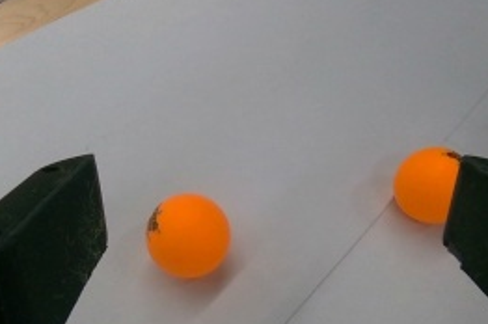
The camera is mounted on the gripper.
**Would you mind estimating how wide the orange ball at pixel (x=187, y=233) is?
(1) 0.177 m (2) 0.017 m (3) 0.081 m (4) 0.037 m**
4

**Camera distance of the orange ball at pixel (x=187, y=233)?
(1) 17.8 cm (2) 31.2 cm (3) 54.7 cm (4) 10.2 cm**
1

